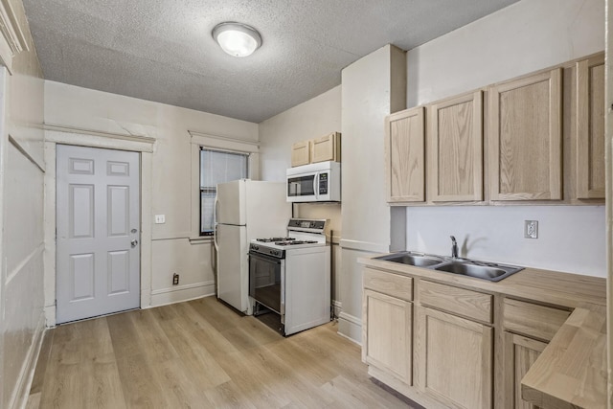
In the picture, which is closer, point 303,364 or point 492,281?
point 492,281

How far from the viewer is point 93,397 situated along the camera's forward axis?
201cm

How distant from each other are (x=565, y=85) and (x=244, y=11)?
2.05m

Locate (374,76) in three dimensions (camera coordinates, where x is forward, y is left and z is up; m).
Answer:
(2.61, -0.63, 1.17)

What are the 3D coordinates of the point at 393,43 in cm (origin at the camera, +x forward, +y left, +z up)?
(248, -75, 140)

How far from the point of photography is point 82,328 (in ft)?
10.2

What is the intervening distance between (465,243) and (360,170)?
1106 mm

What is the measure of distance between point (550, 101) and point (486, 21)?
955 millimetres

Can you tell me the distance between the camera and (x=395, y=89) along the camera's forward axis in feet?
8.28

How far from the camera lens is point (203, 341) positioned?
2.82 meters

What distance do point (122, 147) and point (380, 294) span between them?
348cm

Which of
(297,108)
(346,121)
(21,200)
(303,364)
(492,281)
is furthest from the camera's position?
(297,108)

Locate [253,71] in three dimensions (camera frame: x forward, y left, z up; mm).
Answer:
(2973, 554, 1387)

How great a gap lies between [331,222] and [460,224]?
1506 millimetres

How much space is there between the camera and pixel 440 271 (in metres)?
1.78

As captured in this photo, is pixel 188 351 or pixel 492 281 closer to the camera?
pixel 492 281

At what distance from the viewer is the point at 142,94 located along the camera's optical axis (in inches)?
140

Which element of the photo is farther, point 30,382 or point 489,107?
point 30,382

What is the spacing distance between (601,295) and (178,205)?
416cm

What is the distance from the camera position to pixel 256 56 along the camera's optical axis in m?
2.69

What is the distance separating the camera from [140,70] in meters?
2.95

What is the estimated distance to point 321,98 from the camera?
3.60m

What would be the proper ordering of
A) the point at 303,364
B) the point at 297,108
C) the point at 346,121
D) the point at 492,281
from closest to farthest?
the point at 492,281, the point at 303,364, the point at 346,121, the point at 297,108
